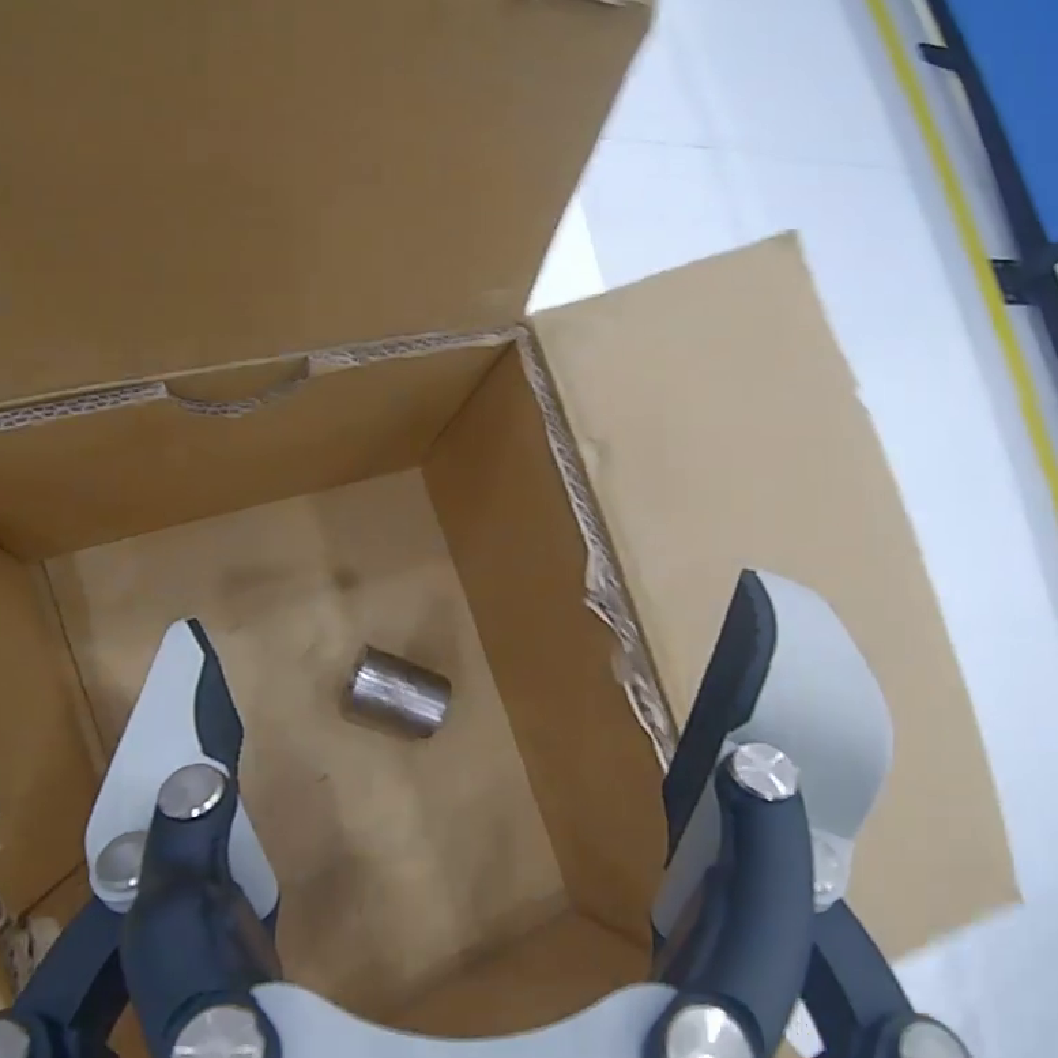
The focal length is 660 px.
[request] Please work out how wide the small metal cylinder seen at (398, 693) is. (in millimeters) Use a full sentence.
[reply] The width of the small metal cylinder seen at (398, 693) is 40 millimetres.
[request] Can you tell how far the small metal cylinder seen at (398, 693) is from the camera (millimeters)? Use a full sentence.
[reply] The distance between the lens and the small metal cylinder seen at (398, 693) is 356 millimetres.
[request] If you measured the small metal cylinder seen at (398, 693) with a tape, what would you get along its longest side (millimeters)? Use a full sentence.
[reply] Tip to tip, the small metal cylinder seen at (398, 693) measures about 57 millimetres.
